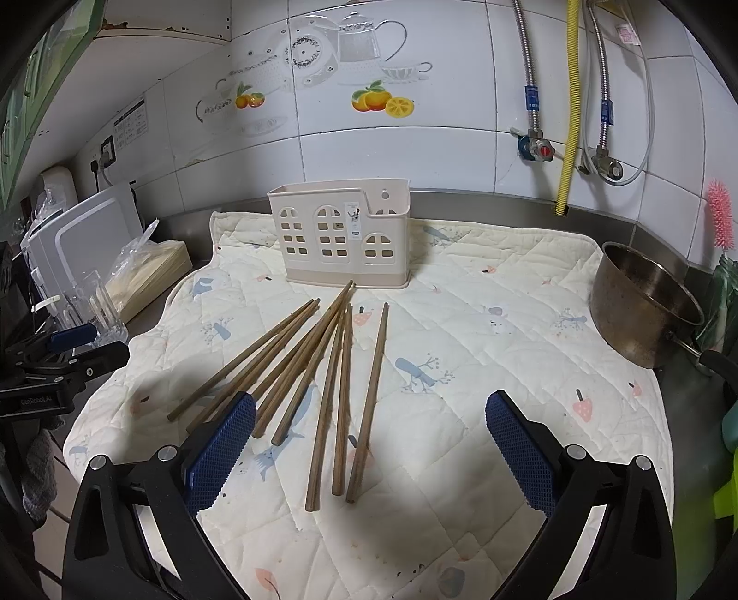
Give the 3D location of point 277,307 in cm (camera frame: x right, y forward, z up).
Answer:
(-12.6, 37.9, 0.9)

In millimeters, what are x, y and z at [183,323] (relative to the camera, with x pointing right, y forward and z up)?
(-277, 361, -15)

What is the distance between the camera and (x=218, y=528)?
0.477ft

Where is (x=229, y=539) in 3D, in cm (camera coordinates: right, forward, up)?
(-10.2, 13.9, -16.6)

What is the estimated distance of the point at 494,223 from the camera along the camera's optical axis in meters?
0.419

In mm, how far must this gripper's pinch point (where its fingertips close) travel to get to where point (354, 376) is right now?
143

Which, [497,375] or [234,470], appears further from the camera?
[497,375]

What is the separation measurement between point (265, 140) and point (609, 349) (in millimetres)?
630

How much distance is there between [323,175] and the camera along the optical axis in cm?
45.3

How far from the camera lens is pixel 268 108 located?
15.18 inches

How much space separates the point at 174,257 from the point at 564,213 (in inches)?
29.86

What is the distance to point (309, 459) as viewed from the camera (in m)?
0.200

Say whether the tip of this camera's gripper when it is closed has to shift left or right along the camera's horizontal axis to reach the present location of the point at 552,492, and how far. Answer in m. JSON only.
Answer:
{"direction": "right", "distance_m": 0.049}

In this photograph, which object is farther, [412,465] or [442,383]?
[442,383]

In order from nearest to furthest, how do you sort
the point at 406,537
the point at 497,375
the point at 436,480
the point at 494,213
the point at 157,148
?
the point at 406,537 → the point at 436,480 → the point at 497,375 → the point at 494,213 → the point at 157,148

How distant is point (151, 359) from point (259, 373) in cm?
17.8

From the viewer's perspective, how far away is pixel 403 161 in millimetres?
415

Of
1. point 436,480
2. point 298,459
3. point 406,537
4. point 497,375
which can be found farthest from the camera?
point 497,375

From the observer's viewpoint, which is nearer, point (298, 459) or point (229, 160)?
point (298, 459)

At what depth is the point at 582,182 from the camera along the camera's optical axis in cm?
34.9

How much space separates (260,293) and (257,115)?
0.333 metres

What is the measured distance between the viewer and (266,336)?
0.325 m

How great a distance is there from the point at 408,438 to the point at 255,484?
129 millimetres

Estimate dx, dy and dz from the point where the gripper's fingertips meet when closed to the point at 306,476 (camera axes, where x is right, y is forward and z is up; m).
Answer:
(-0.048, 0.058, -0.088)

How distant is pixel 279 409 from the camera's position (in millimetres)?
243

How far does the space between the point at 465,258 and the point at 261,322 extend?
32.3 cm

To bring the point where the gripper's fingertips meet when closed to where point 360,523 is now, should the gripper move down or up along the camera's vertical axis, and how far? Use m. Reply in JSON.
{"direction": "down", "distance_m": 0.107}
